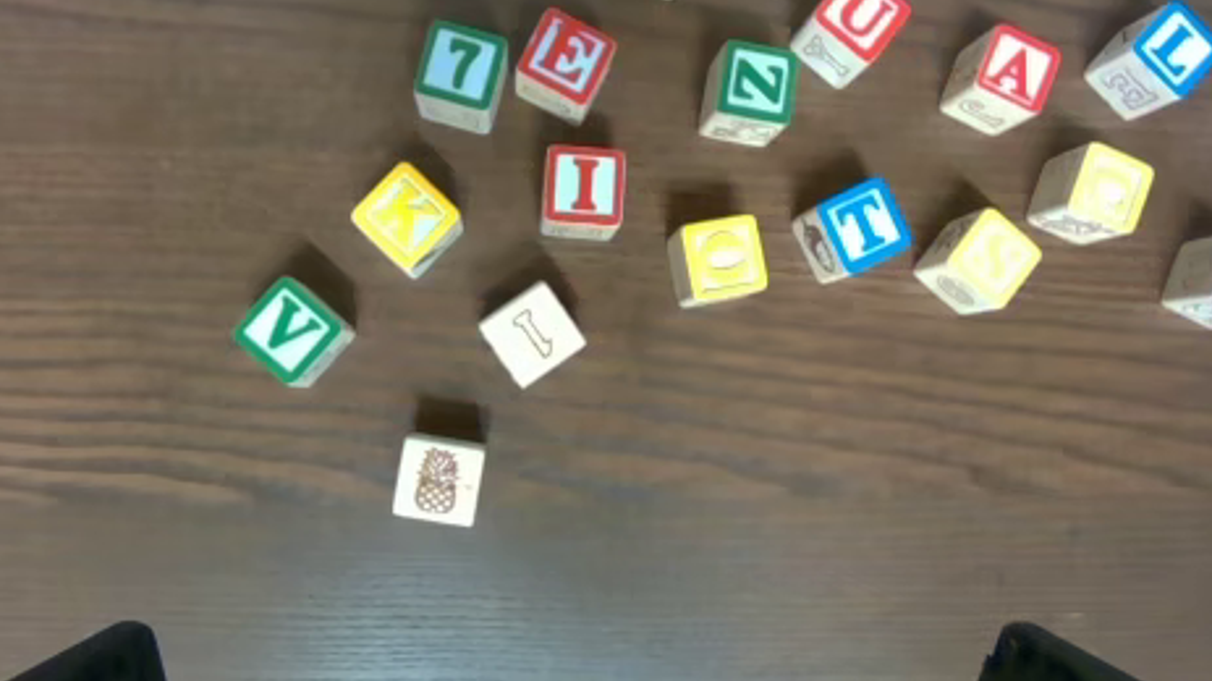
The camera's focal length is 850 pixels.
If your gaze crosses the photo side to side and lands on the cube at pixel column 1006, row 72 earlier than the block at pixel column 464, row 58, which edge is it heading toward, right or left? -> Left
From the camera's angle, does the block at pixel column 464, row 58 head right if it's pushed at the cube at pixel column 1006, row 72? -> Yes
